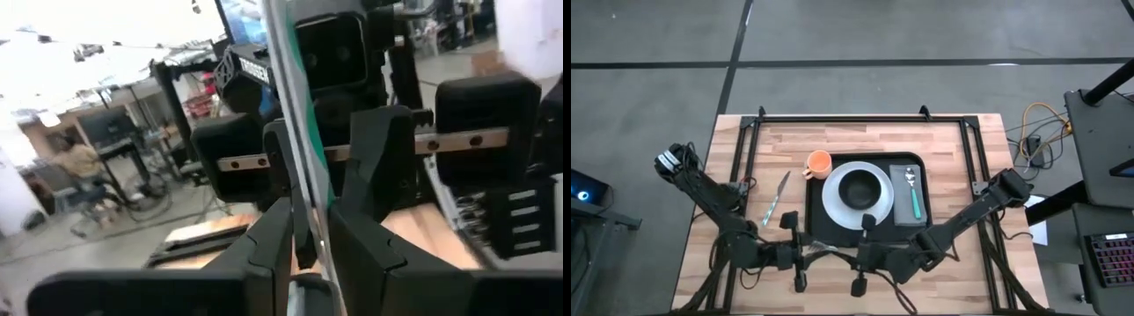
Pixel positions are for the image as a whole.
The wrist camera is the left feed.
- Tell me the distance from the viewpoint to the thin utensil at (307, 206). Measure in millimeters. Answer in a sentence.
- Looking through the camera, the thin utensil at (307, 206) is about 107 mm away.
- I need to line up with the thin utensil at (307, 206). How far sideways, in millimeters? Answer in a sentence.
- For the fingers to line up with the thin utensil at (307, 206), the hand should shift 1 mm left.
